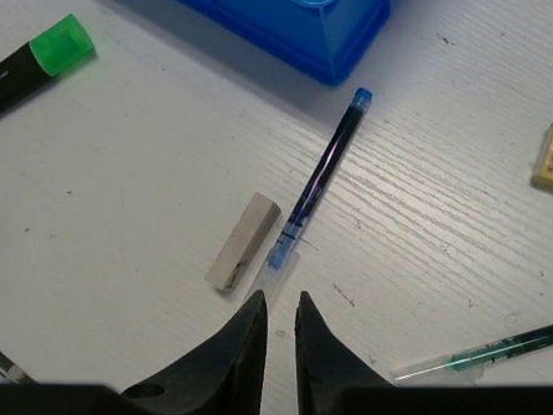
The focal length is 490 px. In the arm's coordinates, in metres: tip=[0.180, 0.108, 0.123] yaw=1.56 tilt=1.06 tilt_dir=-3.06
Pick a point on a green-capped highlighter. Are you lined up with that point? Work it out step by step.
Green-capped highlighter: at (62, 45)
Going straight down, the gripper lands at: (325, 312)
Gap right in the picture ~ -0.160 m
Gap up in the picture ~ 0.161 m
Picture right, in the arm's axes = (cos(yaw), sin(yaw)) = (cos(1.56), sin(1.56)) = (0.011, 1.000)
Picture up, in the arm's axes = (-sin(yaw), cos(yaw)) = (-1.000, 0.011)
Move = gap right * picture right + gap up * picture up = -0.160 * (0.011, 1.000) + 0.161 * (-1.000, 0.011) = (-0.163, -0.158) m
Goal = tip + move = (0.180, 0.108) + (-0.163, -0.158) = (0.017, -0.050) m
Distance to move = sqrt((-0.163)**2 + (-0.158)**2) = 0.227 m
Lined up (within 0.02 m)? 0.227 >= 0.02, so no
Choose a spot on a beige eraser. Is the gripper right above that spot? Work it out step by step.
Beige eraser: at (256, 222)
Going straight down, the gripper lands at: (325, 312)
Gap right in the picture ~ -0.034 m
Gap up in the picture ~ 0.047 m
Picture right, in the arm's axes = (cos(yaw), sin(yaw)) = (cos(1.56), sin(1.56)) = (0.011, 1.000)
Picture up, in the arm's axes = (-sin(yaw), cos(yaw)) = (-1.000, 0.011)
Move = gap right * picture right + gap up * picture up = -0.034 * (0.011, 1.000) + 0.047 * (-1.000, 0.011) = (-0.047, -0.033) m
Goal = tip + move = (0.180, 0.108) + (-0.047, -0.033) = (0.133, 0.075) m
Distance to move = sqrt((-0.047)**2 + (-0.033)**2) = 0.057 m
Lined up (within 0.02 m)? 0.057 >= 0.02, so no
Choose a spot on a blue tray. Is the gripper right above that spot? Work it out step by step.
Blue tray: at (310, 1)
Going straight down, the gripper lands at: (325, 312)
Gap right in the picture ~ 0.005 m (measured parallel to the ground, though from here the point appears left of the landing spot)
Gap up in the picture ~ 0.122 m
Picture right, in the arm's axes = (cos(yaw), sin(yaw)) = (cos(1.56), sin(1.56)) = (0.011, 1.000)
Picture up, in the arm's axes = (-sin(yaw), cos(yaw)) = (-1.000, 0.011)
Move = gap right * picture right + gap up * picture up = 0.005 * (0.011, 1.000) + 0.122 * (-1.000, 0.011) = (-0.122, 0.006) m
Goal = tip + move = (0.180, 0.108) + (-0.122, 0.006) = (0.058, 0.114) m
Distance to move = sqrt((-0.122)**2 + 0.006**2) = 0.122 m
Lined up (within 0.02 m)? 0.122 >= 0.02, so no
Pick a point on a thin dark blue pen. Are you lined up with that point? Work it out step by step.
Thin dark blue pen: at (280, 253)
Going straight down, the gripper lands at: (325, 312)
Gap right in the picture ~ -0.023 m
Gap up in the picture ~ 0.032 m
Picture right, in the arm's axes = (cos(yaw), sin(yaw)) = (cos(1.56), sin(1.56)) = (0.011, 1.000)
Picture up, in the arm's axes = (-sin(yaw), cos(yaw)) = (-1.000, 0.011)
Move = gap right * picture right + gap up * picture up = -0.023 * (0.011, 1.000) + 0.032 * (-1.000, 0.011) = (-0.032, -0.023) m
Goal = tip + move = (0.180, 0.108) + (-0.032, -0.023) = (0.148, 0.085) m
Distance to move = sqrt((-0.032)**2 + (-0.023)**2) = 0.039 m
Lined up (within 0.02 m)? 0.039 >= 0.02, so no
